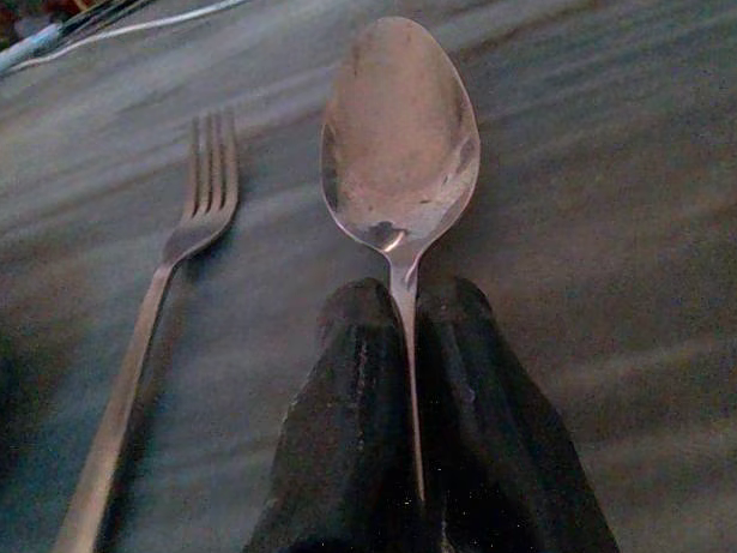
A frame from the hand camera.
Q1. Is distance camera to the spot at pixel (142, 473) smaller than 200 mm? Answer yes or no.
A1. Yes

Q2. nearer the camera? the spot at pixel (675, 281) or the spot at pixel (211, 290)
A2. The spot at pixel (675, 281).

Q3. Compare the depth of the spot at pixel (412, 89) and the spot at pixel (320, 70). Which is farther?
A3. The spot at pixel (320, 70), it's more distant.

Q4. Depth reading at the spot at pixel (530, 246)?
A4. 112 mm from the camera.

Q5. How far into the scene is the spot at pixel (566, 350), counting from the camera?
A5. Looks like 95 mm.

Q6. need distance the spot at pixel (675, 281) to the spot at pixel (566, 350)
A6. Somewhere around 26 mm.

